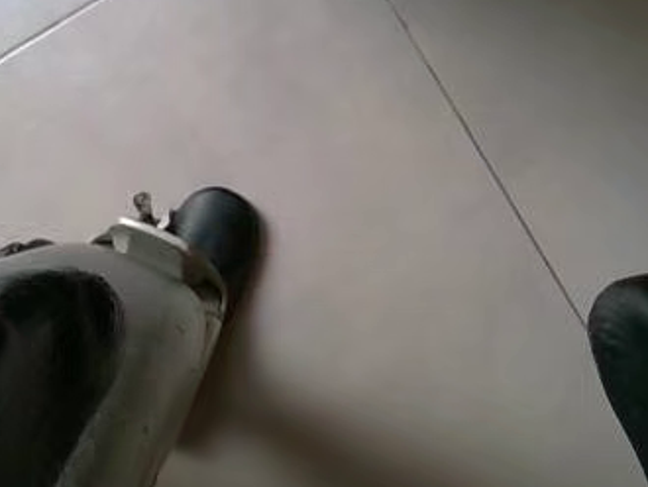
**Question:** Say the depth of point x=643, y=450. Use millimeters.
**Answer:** 98 millimeters

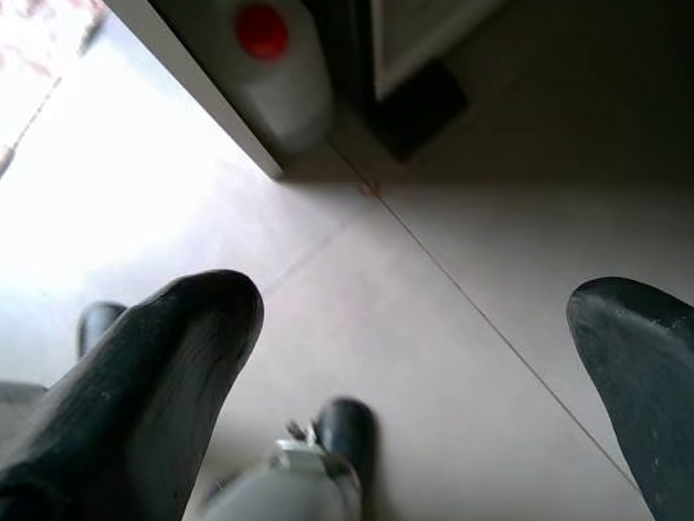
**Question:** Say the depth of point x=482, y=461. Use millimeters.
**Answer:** 629 millimeters

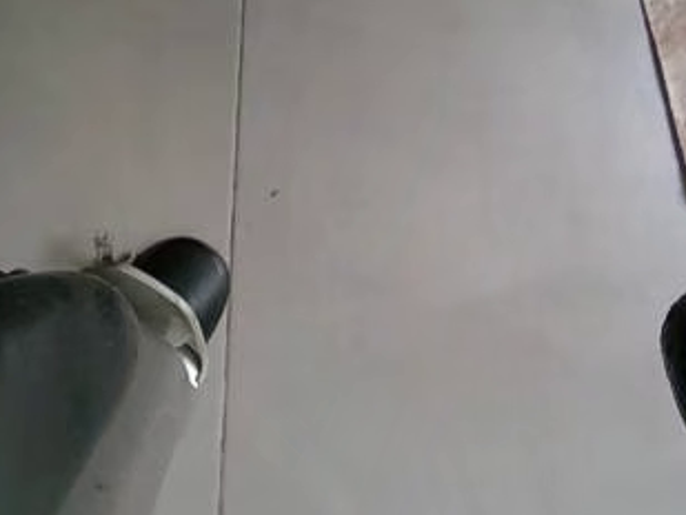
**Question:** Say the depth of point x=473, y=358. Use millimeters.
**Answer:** 667 millimeters

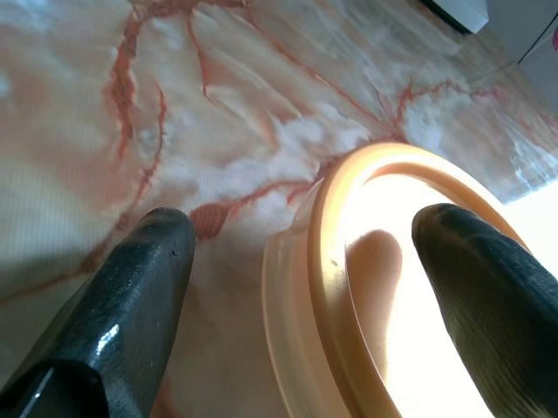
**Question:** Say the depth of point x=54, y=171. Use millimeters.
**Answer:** 127 millimeters

